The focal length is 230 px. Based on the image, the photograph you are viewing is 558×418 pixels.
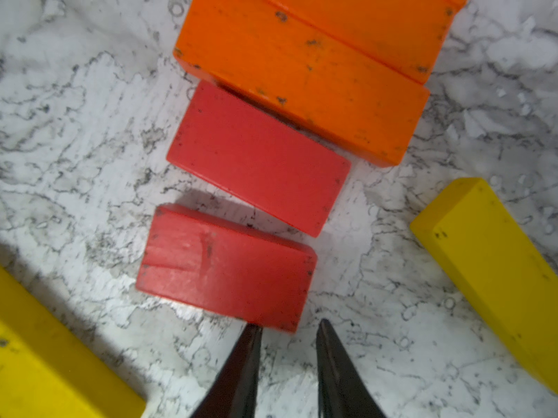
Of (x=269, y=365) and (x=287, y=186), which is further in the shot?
(x=269, y=365)

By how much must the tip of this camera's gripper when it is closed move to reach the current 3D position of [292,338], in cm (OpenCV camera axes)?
(0.1, 0.5, 0.8)

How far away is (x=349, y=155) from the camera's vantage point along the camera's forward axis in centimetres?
9.9

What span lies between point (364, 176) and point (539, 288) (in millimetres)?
80

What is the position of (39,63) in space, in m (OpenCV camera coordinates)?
(-0.092, -0.053, 0.094)

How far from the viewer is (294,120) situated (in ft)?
0.290

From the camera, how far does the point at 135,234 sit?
0.099 m

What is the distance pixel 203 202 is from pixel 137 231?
0.094 ft

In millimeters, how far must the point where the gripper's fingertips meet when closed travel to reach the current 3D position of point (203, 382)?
44

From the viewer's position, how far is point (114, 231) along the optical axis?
0.099m

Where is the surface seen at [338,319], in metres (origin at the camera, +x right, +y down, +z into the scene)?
(0.027, 0.045, 0.104)

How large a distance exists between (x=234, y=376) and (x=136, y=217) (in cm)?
6.9

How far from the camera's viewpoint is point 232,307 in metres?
0.084

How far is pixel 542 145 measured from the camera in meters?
0.099

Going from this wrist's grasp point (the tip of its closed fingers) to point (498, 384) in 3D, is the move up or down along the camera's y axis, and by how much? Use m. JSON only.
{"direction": "down", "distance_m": 0.029}

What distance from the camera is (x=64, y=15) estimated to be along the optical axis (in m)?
0.093

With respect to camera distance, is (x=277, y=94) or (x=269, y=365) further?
(x=269, y=365)

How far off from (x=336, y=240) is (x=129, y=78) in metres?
0.104

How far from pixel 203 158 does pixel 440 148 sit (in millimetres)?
99

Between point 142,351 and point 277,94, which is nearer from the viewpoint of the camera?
point 277,94

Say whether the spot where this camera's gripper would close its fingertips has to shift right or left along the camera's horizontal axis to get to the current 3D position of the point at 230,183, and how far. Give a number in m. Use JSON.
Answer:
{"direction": "left", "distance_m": 0.022}

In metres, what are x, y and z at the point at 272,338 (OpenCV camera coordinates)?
(-0.003, 0.052, 0.104)

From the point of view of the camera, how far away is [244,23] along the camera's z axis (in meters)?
0.080

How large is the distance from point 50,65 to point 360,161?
5.04 inches

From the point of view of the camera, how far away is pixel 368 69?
0.082m
